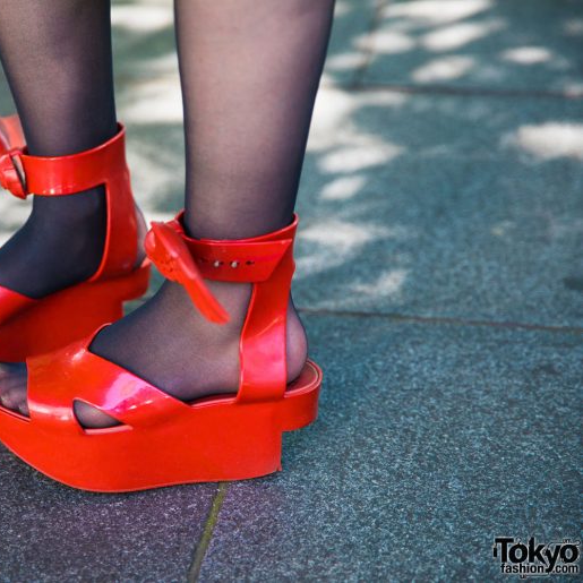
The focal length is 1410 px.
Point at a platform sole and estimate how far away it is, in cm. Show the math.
Pixel: (163, 445)
Edges: (17, 455), (316, 414)
Size in the image = √((316 - 17)² + (455 - 414)²) = 302 px
True size ≈ 21.8 cm
Distance = focal length × true size / size in the image = 1410 × 21.8 / 302 = 101.8 cm
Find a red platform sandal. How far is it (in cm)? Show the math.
Pixel: (161, 416)
Edges: (39, 470), (286, 307)
Size in the image = √((286 - 39)² + (470 - 307)²) = 296 px
True size ≈ 21.2 cm
Distance = focal length × true size / size in the image = 1410 × 21.2 / 296 = 101.0 cm
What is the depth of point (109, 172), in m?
1.100
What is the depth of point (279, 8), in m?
0.878
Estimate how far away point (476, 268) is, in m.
1.266
